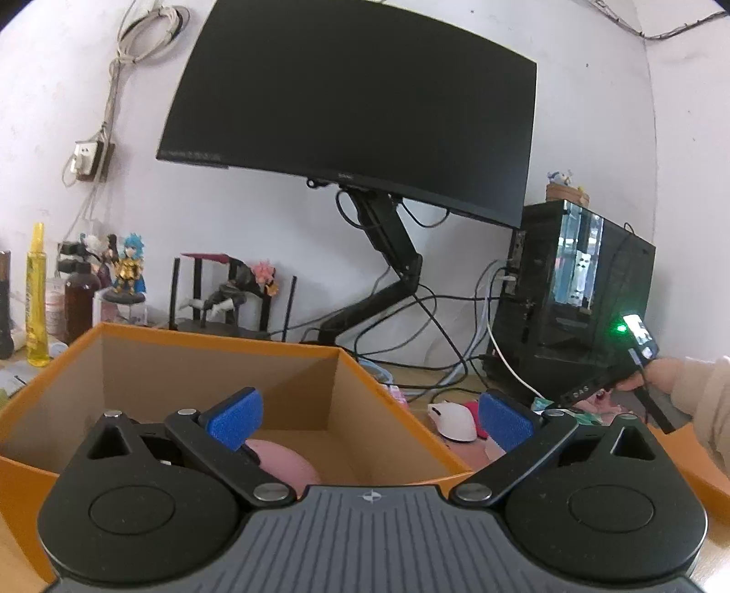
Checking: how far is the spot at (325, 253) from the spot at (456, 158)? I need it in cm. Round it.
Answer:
35 cm.
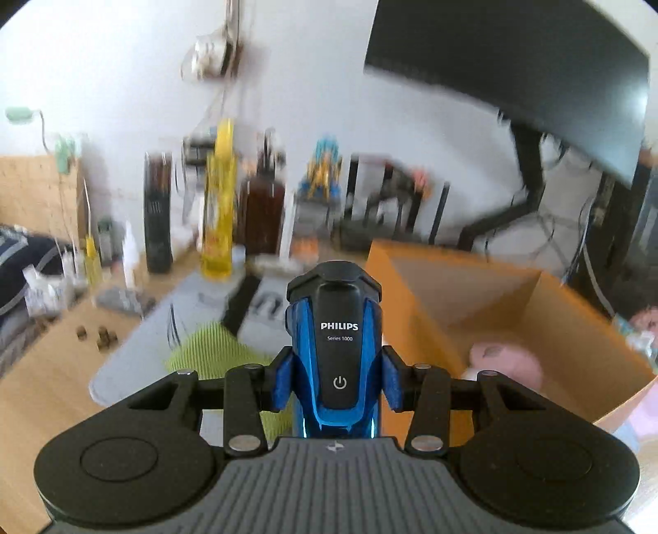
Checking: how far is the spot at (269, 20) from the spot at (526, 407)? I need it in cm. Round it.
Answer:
81 cm.
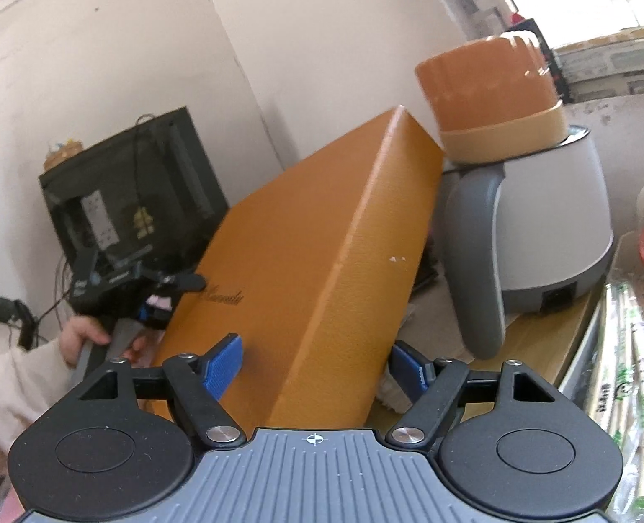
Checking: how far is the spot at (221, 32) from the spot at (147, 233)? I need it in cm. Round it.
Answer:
72 cm.
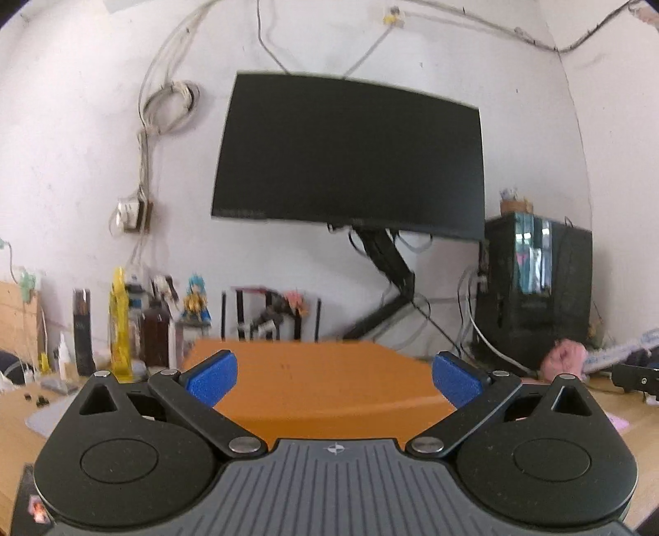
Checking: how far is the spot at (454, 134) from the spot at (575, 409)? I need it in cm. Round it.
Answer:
70 cm.
